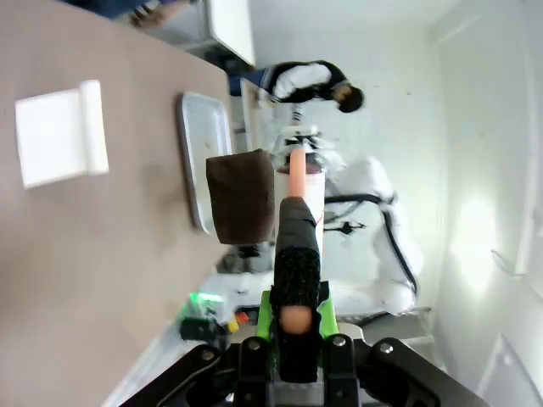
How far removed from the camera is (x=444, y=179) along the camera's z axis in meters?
3.400

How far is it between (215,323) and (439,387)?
971mm

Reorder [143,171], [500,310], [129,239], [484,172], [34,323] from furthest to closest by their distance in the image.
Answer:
[484,172] → [500,310] → [143,171] → [129,239] → [34,323]

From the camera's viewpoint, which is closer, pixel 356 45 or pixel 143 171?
pixel 143 171

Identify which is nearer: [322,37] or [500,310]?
[500,310]

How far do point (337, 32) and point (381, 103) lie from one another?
1045 mm

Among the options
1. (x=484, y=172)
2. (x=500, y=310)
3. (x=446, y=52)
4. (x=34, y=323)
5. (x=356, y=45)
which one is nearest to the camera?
(x=34, y=323)

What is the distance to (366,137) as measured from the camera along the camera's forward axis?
11.863ft

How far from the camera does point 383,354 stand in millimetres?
91

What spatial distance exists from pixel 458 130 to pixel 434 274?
197.4 centimetres

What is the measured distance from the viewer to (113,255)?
440 mm

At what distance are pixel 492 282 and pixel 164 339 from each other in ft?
8.697

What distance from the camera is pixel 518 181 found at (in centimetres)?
174.1

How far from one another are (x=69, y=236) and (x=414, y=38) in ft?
13.077

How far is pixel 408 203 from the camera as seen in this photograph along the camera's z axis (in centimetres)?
363.8

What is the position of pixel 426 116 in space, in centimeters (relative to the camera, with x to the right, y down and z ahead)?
(187.4, -111.1, 330.3)

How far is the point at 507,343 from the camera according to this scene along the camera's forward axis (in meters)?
1.759

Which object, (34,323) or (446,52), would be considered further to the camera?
(446,52)

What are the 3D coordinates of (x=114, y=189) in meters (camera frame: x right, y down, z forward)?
(-0.256, -0.030, 0.454)

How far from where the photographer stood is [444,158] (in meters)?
3.341

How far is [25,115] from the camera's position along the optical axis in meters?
0.263

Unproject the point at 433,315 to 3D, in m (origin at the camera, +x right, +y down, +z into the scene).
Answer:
(2.256, 1.497, 3.723)

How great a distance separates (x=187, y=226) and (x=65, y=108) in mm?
455
